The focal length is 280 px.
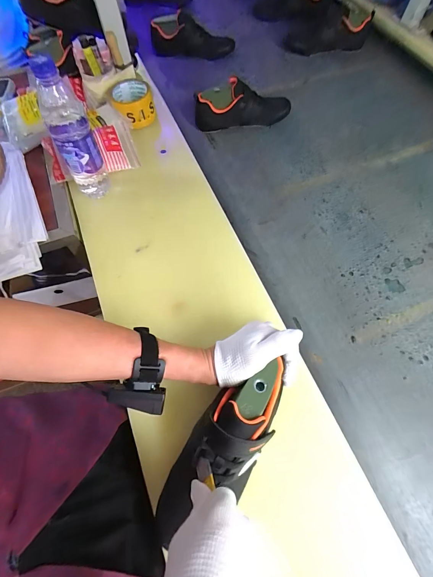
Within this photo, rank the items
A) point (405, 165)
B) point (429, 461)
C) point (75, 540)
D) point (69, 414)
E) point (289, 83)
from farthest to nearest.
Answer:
point (289, 83), point (405, 165), point (429, 461), point (69, 414), point (75, 540)

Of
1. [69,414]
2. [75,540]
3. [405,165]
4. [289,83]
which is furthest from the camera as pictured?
[289,83]

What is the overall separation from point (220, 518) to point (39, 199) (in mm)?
593

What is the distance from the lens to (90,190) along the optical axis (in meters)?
0.56

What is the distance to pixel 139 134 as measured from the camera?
651 mm

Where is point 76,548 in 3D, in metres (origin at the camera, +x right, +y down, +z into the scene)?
(-0.147, 0.274, 0.295)

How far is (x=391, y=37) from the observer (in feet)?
2.99

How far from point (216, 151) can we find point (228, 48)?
0.43 metres

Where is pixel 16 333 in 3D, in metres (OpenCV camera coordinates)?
(-0.185, 0.042, 0.261)

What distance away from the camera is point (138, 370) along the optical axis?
319 millimetres

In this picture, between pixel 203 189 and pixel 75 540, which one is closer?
pixel 75 540

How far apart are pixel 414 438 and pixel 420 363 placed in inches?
4.92

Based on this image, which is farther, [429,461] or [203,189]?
[203,189]

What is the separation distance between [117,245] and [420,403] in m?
0.60

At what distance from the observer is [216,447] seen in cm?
31.3

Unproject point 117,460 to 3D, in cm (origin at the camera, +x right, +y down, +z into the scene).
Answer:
(-13.2, 22.9, 37.2)

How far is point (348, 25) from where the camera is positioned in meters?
0.89

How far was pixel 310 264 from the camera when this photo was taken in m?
0.56

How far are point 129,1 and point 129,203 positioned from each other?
104.4 cm

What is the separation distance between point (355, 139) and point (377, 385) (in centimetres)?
60.5

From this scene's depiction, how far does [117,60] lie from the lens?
24.52 inches

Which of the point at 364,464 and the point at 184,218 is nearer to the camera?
the point at 364,464

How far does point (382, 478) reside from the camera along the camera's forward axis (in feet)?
1.36
